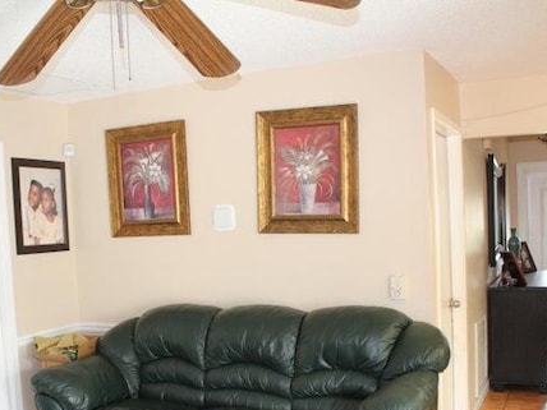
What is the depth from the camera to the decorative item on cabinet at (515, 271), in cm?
568.8
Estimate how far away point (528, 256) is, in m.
6.965
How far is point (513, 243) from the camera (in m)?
6.766
